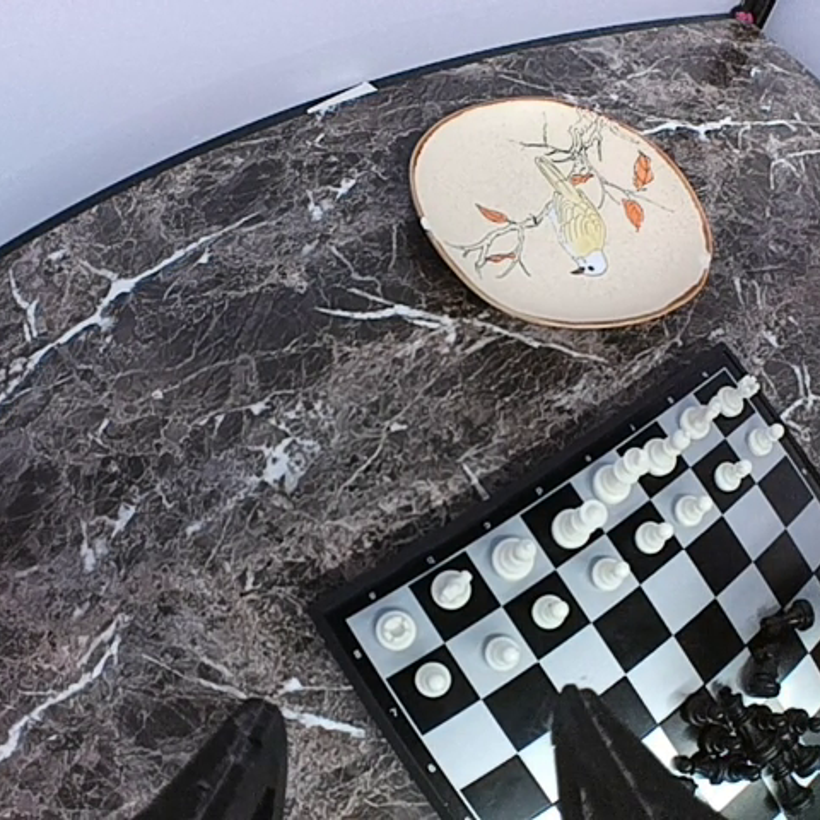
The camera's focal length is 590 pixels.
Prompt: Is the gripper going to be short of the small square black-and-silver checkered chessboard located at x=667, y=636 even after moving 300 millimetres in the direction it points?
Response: no

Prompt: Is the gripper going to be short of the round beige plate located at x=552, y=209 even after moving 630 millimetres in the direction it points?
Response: no

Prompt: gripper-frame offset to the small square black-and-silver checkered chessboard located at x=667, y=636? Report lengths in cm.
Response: right 12.4 centimetres, then down 11.7 centimetres, then forward 12.6 centimetres

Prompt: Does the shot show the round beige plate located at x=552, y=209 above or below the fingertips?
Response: above

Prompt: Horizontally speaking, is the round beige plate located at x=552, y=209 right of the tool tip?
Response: yes

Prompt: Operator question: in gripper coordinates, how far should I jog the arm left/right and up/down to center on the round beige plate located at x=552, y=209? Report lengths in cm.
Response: right 9.0 centimetres, then up 6.2 centimetres

